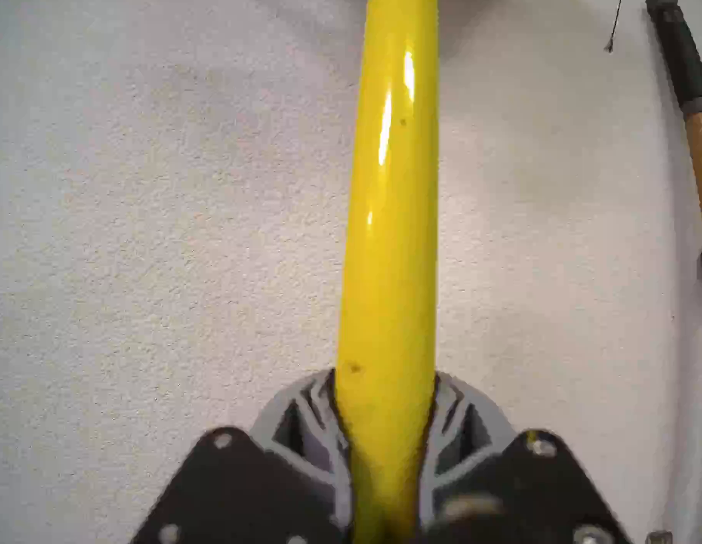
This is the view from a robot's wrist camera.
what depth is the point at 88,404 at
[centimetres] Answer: Around 25.1 cm.
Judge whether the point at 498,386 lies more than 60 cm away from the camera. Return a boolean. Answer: False
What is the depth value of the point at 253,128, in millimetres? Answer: Somewhere near 285 mm.
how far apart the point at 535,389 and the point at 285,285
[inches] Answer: Around 8.5 in.
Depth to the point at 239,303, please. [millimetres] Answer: Roughly 270 mm from the viewpoint.
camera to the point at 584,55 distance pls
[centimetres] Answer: 33.0 cm from the camera.
